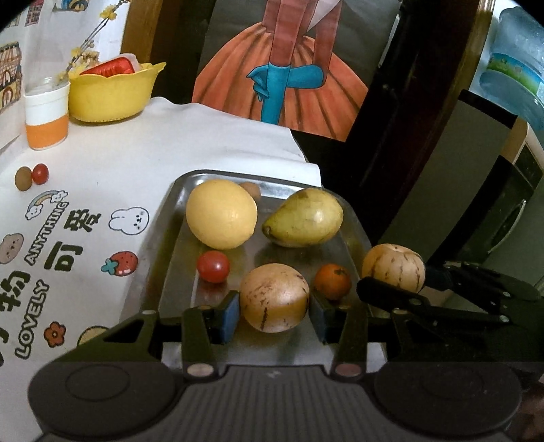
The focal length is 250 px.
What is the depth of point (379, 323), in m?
0.10
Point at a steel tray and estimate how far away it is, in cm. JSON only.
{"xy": [163, 258], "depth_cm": 18.2}
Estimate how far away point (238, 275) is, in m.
0.20
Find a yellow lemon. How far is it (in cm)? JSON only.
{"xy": [221, 217], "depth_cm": 18.2}
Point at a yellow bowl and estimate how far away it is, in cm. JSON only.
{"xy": [112, 95], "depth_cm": 29.5}
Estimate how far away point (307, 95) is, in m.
0.76
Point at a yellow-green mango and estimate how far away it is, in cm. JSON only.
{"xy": [304, 217], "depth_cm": 20.7}
